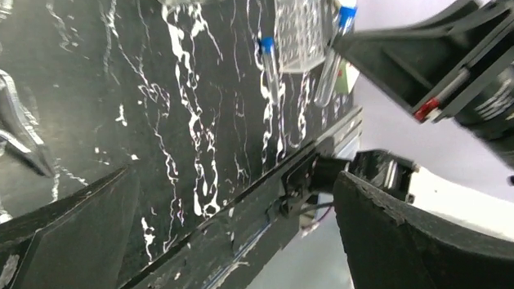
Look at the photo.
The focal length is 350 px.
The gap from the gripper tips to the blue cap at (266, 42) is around twenty-nine centimetres.
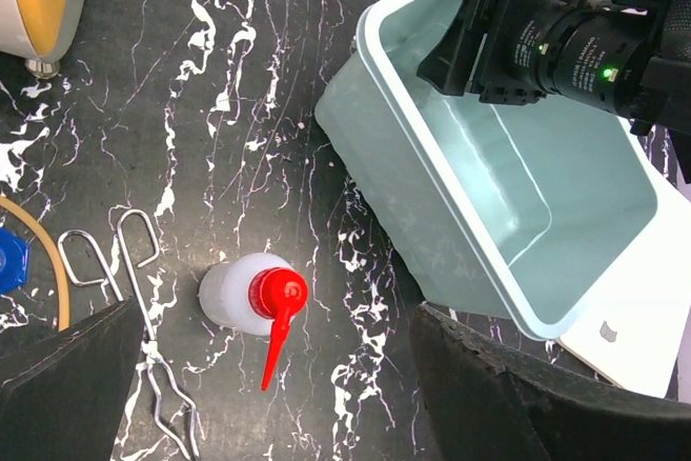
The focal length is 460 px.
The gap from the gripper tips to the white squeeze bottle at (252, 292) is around fifteen centimetres.
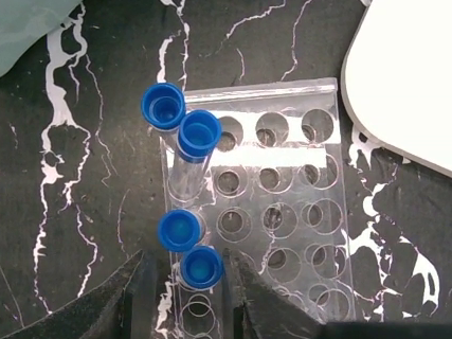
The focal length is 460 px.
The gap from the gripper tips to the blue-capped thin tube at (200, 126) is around four centimetres.
